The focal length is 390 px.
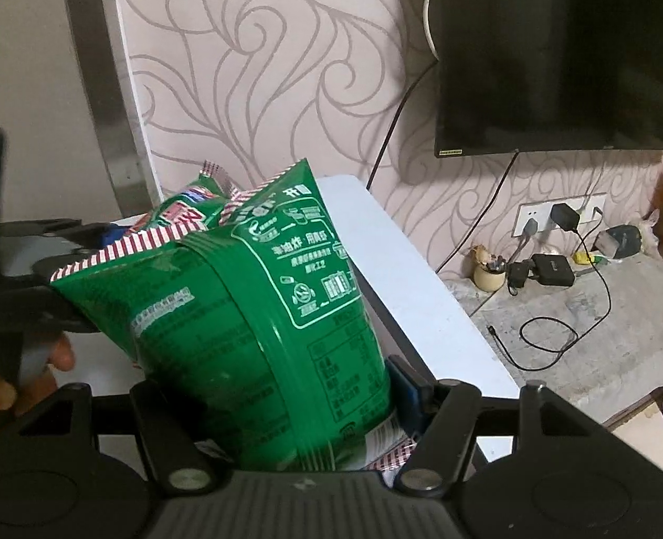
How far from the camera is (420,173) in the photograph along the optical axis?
0.67 m

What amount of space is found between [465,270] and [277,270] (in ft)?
2.68

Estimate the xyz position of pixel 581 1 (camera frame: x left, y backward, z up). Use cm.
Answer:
(-44.2, -44.7, 45.9)

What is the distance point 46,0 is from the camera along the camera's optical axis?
0.988 ft

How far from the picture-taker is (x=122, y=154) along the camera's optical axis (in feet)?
1.50

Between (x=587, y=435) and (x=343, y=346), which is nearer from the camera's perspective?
(x=587, y=435)

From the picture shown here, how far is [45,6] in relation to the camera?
1.003 feet

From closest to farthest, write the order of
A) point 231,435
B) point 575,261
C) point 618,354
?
point 231,435, point 618,354, point 575,261

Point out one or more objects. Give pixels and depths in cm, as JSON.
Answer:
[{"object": "black TV", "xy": [569, 47], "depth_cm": 49.8}]

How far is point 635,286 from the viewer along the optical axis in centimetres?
80.0

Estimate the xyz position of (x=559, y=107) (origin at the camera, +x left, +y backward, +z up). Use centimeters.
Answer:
(-41.2, -56.9, 28.8)

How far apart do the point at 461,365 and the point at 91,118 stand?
20.36 inches

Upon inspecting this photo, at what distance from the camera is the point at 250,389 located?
84mm

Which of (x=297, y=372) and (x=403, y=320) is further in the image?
(x=403, y=320)

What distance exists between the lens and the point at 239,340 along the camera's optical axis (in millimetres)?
83

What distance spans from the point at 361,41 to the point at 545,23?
1.022 feet

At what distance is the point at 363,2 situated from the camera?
1.560 ft

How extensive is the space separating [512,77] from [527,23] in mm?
99
